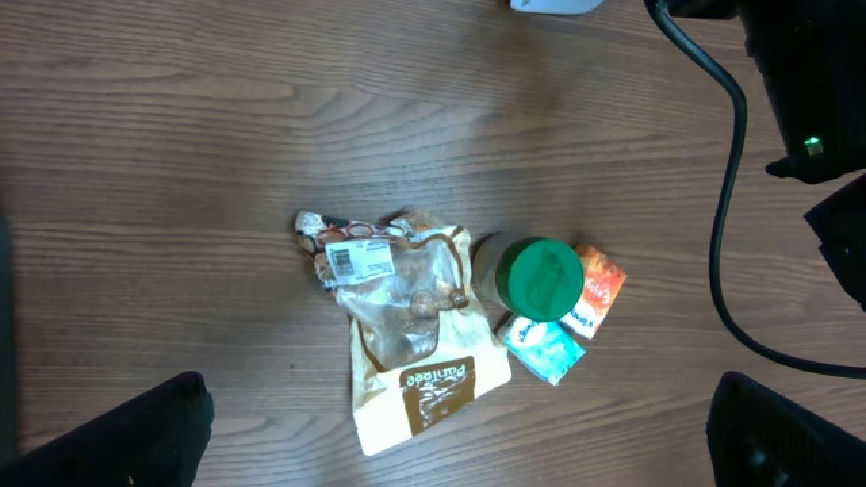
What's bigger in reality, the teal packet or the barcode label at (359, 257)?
teal packet

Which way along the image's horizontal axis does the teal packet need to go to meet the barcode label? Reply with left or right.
left

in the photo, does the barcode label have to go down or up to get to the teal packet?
down

